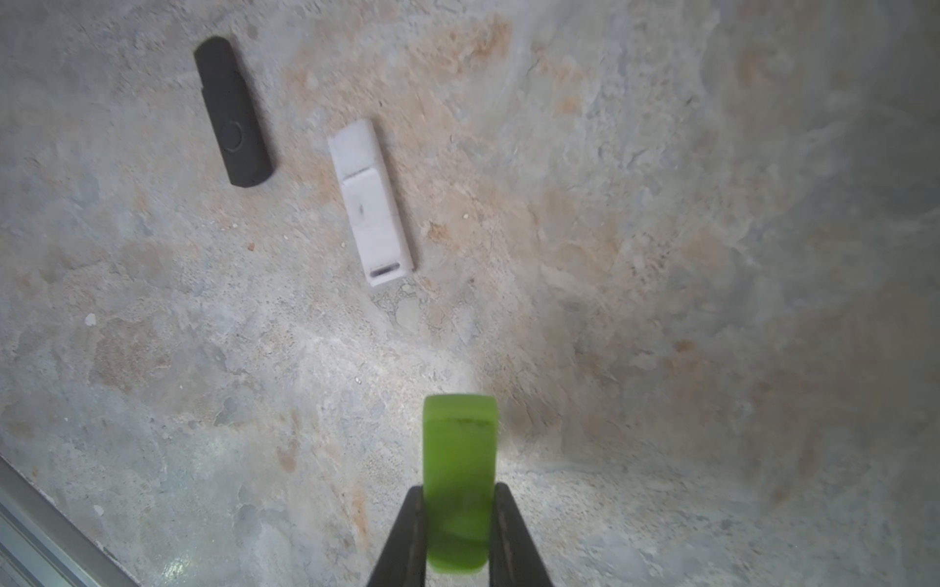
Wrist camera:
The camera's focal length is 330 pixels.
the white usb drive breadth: 19 mm
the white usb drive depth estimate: 123 mm
